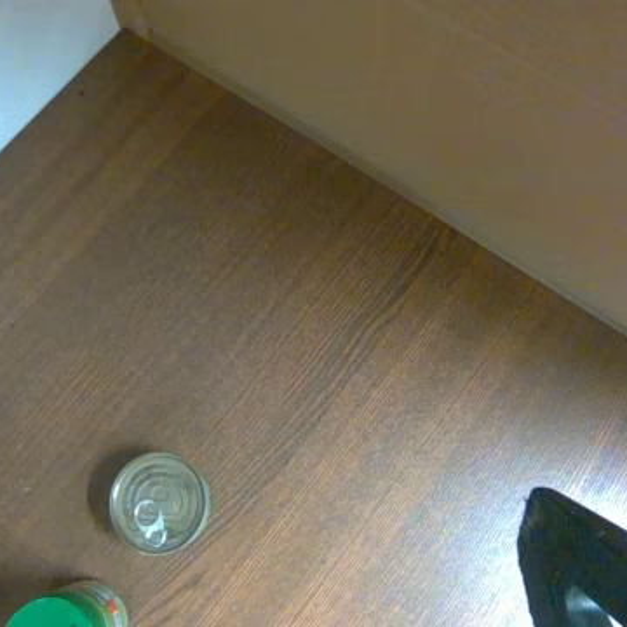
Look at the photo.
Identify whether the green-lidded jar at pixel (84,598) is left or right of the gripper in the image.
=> left
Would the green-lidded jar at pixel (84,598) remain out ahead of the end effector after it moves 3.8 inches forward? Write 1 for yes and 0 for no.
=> 1
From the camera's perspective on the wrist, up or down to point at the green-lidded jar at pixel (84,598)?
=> down
